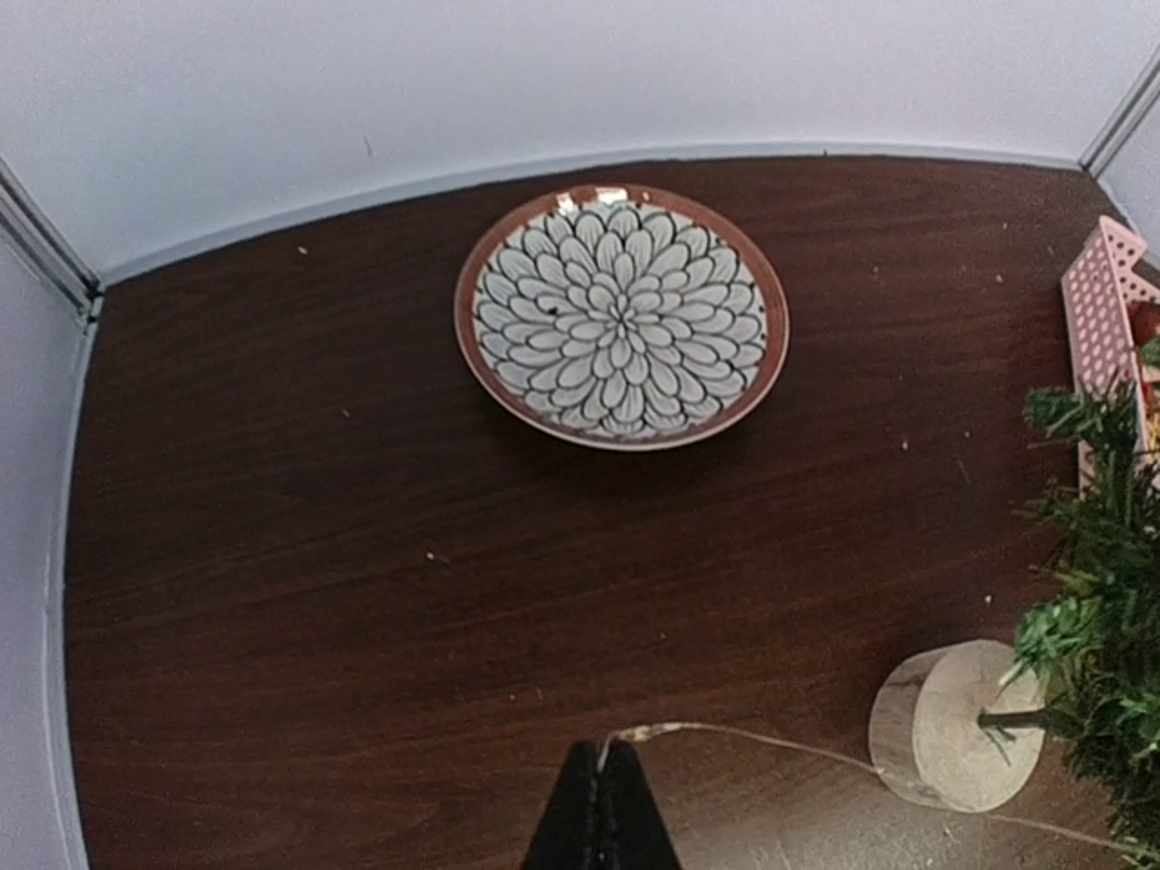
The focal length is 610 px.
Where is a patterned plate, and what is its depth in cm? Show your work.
Position in the image: (622, 318)
Opposite edges: (455, 319), (787, 319)
Size in the image = 787 - 455 = 332 px
Physical size ≈ 20.5 cm
Distance = focal length × physical size / size in the image = 610 × 20.5 / 332 = 37.7 cm
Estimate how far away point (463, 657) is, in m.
0.31
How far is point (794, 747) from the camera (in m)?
0.29
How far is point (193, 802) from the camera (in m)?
0.26
